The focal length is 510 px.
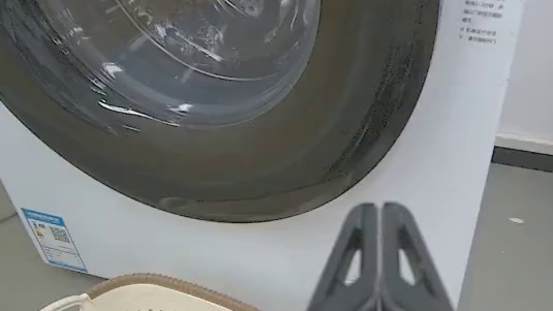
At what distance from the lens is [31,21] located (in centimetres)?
55.0

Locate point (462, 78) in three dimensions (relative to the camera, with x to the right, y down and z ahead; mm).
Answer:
(150, -64, 399)

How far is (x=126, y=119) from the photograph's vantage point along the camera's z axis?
55.8 centimetres

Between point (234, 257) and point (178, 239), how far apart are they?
0.075 metres

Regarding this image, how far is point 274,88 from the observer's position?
0.497m

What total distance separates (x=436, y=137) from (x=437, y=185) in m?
0.053

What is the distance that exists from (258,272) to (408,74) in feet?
1.165

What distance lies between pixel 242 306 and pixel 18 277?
460mm

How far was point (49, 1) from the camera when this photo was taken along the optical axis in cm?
55.3

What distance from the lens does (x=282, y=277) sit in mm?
626

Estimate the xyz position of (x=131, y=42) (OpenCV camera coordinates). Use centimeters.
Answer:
(-14.6, -11.6, 57.0)

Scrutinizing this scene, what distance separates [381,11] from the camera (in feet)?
1.206

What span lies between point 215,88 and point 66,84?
148 mm

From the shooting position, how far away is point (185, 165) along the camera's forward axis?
21.05 inches

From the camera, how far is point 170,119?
559 mm

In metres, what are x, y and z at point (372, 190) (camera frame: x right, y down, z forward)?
(0.095, 0.034, 0.498)

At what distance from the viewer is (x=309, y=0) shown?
460 mm
